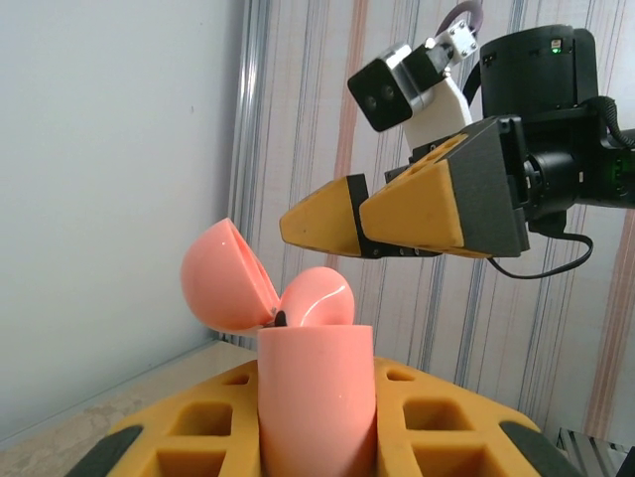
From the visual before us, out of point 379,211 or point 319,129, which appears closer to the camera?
point 379,211

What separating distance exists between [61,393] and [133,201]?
0.365 meters

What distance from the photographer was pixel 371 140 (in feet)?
2.654

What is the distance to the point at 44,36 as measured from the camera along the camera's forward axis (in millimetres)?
558

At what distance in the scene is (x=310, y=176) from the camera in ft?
2.861

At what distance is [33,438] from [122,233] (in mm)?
352

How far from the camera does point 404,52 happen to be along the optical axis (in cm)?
22.1

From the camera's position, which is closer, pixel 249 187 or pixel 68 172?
pixel 68 172

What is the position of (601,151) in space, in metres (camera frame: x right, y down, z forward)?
(0.186, -0.054, 0.246)

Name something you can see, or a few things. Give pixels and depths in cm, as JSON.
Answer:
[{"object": "case", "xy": [317, 388], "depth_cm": 6.0}]

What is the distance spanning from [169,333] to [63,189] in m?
0.414

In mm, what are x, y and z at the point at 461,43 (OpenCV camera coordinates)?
(87, -112, 224)

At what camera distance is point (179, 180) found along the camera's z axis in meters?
0.841

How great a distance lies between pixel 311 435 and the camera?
0.195ft

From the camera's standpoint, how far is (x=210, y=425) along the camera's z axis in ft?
0.234

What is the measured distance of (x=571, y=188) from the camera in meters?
0.252

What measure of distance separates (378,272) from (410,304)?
91mm

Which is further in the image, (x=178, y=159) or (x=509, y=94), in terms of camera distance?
(x=178, y=159)
